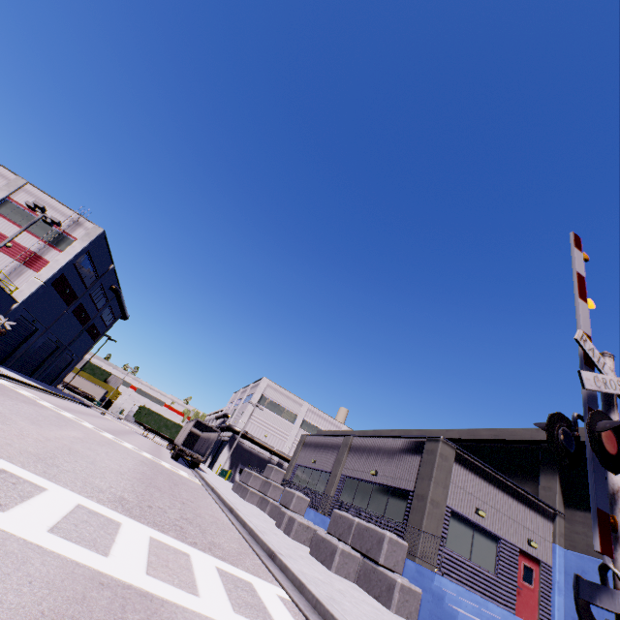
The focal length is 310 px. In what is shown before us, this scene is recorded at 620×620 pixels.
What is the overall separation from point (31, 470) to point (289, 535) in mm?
11688

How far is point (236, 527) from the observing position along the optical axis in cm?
1113

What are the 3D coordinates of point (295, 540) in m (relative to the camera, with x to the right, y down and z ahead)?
(-0.63, 10.37, 13.98)

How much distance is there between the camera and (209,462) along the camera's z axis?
49.0 metres

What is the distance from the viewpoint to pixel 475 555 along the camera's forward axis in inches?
532

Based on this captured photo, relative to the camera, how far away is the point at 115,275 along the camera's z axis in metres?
41.4

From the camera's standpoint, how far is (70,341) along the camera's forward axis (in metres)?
40.9

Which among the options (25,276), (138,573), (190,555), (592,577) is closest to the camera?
(138,573)

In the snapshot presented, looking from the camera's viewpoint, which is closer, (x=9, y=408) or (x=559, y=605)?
(x=9, y=408)

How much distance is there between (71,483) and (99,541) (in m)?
2.70

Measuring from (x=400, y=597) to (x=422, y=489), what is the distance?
16.5 ft

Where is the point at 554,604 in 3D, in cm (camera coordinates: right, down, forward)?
(1107, 1335, 1403)

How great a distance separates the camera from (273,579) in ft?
23.7

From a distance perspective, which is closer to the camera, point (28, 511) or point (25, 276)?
point (28, 511)

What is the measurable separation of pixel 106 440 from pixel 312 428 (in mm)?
37748

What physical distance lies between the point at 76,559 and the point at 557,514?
2103 centimetres

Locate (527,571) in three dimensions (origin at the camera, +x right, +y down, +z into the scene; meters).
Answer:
(10.06, 12.08, 14.34)

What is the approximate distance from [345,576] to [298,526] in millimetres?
4046

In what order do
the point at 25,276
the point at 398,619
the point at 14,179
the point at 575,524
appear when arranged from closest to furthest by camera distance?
the point at 398,619, the point at 575,524, the point at 25,276, the point at 14,179

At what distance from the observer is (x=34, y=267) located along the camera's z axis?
28500 mm

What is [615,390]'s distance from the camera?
4.50m

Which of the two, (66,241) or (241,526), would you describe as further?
(66,241)

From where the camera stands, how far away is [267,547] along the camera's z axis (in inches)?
365
